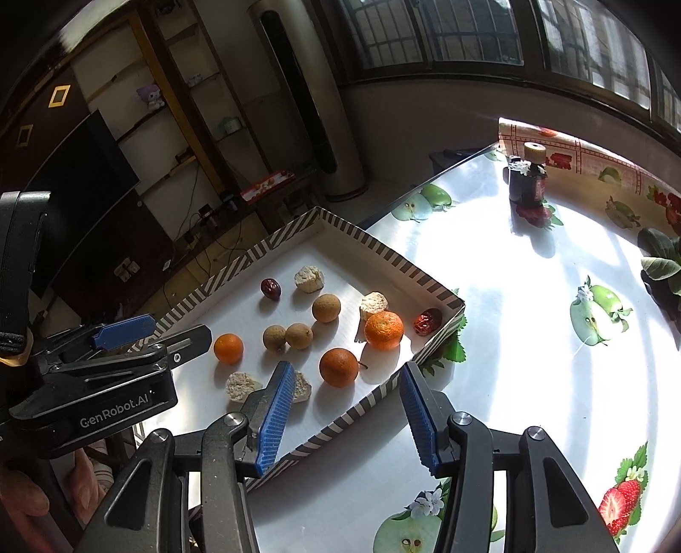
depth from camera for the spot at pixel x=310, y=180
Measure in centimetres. Approximately 135.5 cm
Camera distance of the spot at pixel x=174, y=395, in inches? Approximately 3.6 in
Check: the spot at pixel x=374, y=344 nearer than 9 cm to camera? No
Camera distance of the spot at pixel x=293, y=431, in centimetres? Approximately 19.7 cm
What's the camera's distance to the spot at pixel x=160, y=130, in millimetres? Approximately 1150 mm
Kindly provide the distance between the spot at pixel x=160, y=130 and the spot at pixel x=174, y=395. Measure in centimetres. Approximately 196.3 cm
